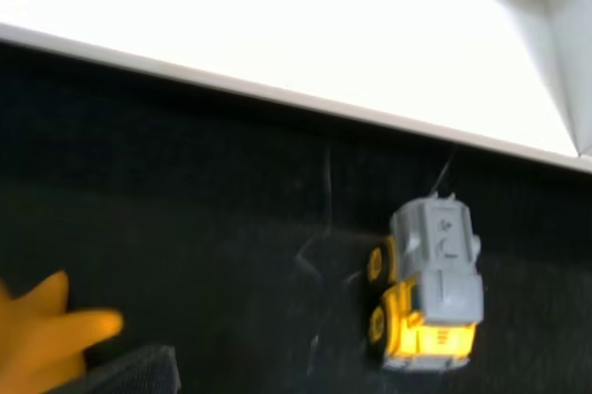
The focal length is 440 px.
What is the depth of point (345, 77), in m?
0.27
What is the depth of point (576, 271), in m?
0.38
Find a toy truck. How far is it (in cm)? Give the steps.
Position in the image: (423, 277)
Endpoints: (425, 199), (425, 370)
Size in the image = 370 − 199 = 171 px
Actual size ≈ 11.0 cm
Depth = focal length × actual size / size in the image = 440 × 11.0 / 171 = 28.3 cm
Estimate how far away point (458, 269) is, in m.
0.26
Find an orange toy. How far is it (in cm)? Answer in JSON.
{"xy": [12, 342], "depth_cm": 16.7}
